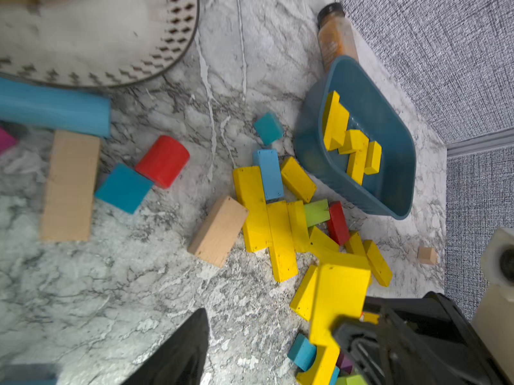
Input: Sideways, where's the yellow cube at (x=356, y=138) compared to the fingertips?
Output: That's 10.7 centimeters right.
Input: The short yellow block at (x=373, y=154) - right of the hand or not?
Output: Yes.
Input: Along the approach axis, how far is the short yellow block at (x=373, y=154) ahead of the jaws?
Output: The short yellow block at (x=373, y=154): 29.6 centimeters.
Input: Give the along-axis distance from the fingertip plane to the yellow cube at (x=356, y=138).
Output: Still 28.2 centimeters.
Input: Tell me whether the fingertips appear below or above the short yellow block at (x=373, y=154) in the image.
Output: The fingertips appear below the short yellow block at (x=373, y=154) in the image.
